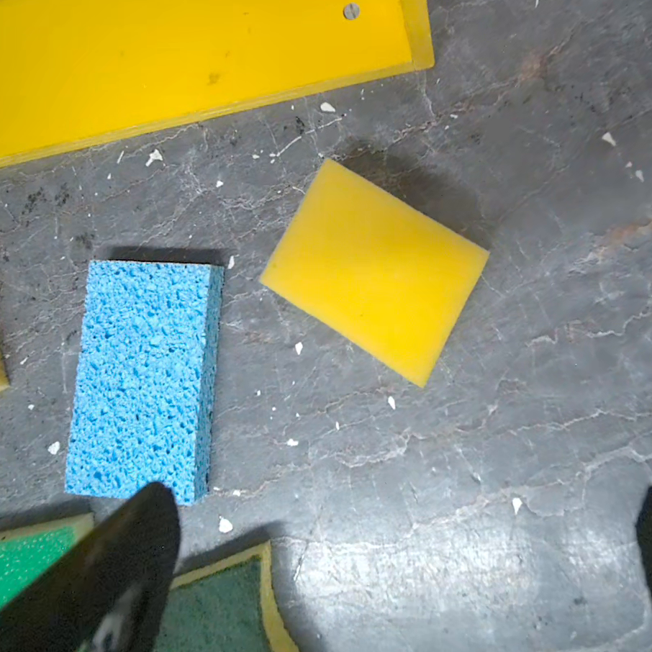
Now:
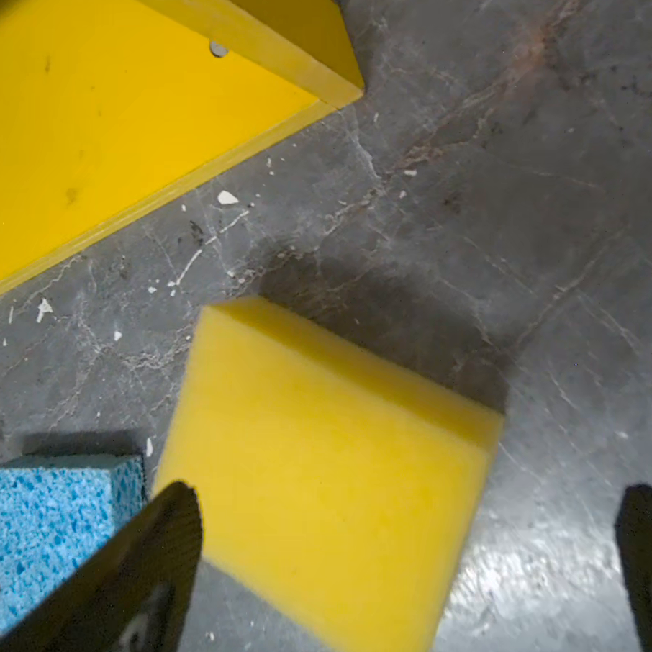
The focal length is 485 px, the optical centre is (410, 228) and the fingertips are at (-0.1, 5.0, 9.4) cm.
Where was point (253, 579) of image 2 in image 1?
[332, 319]
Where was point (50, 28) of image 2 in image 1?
out of view
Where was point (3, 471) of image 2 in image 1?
[107, 262]
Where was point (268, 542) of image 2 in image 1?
[346, 298]
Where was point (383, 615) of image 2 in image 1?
[415, 337]
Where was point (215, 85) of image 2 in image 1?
[341, 33]
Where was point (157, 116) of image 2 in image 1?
[295, 43]
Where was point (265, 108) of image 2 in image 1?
[376, 55]
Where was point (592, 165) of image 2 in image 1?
[554, 132]
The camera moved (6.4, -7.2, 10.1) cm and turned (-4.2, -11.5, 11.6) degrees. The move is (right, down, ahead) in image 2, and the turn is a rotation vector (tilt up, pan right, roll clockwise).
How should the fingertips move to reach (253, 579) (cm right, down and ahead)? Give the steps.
In image 1: (332, 319)
Lens distortion: small
Without the rotation = (332, 319) rotated by (4.2, 11.5, -11.6) degrees = (446, 286)
Disparity in y = 286 - 579 = -293 px
Pixels from centre = 286 - 228 = 58 px
Depth = (focal length * move down - pixels from centre * move ahead) / disparity = (485 * (-7.2) - 58 * 10.1) / (-293) = (-3492 - 585.8) / (-293) = -4077.8 / (-293) = 13.9 cm
Right of the camera ≈ -4.5 cm
Down from the camera ≈ 9.4 cm
Offset = (right, down, depth) - fingertips = (-4.5, 9.4, 13.9) - (-0.1, 5.0, 9.4) = (-4.4, 4.4, 4.5) cm
Is that point where the fingertips would close? no
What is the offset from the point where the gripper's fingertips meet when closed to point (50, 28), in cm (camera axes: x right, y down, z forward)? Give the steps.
In image 1: out of view, so can't triangulate
Depth by eye ≈ 20.3 cm
Right of the camera ≈ -15.0 cm
Down from the camera ≈ -7.9 cm
Offset = (right, down, depth) - fingertips = (-15.0, -7.9, 20.3) - (-0.1, 5.0, 9.4) = (-14.9, -12.9, 10.9) cm
Is that point where the fingertips would close? no
